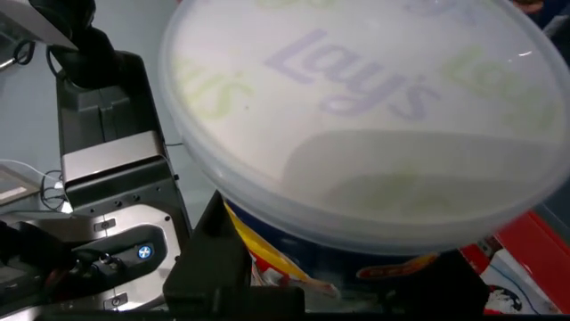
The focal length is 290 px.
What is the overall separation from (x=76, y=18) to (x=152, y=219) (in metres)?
0.31

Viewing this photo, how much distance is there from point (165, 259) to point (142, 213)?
0.08 meters

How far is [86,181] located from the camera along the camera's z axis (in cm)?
42.4

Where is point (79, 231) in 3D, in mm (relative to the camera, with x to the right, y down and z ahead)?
(-277, 94, 393)

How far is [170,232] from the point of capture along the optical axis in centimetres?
40.9

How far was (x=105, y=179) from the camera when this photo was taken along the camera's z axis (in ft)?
1.41

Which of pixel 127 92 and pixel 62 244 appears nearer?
pixel 62 244

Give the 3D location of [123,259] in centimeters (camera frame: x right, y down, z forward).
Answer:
(-22.2, 13.3, 40.0)

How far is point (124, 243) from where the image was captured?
0.40 meters

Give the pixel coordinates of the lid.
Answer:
[356, 107]

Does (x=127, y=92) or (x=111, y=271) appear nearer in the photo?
(x=111, y=271)

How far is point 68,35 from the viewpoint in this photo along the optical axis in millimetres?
425

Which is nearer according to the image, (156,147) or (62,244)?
(62,244)

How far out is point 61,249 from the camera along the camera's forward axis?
357mm

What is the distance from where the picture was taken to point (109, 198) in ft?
1.43

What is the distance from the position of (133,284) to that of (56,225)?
0.13 metres

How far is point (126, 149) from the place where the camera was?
1.492 feet

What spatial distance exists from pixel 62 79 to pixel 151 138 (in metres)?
0.18
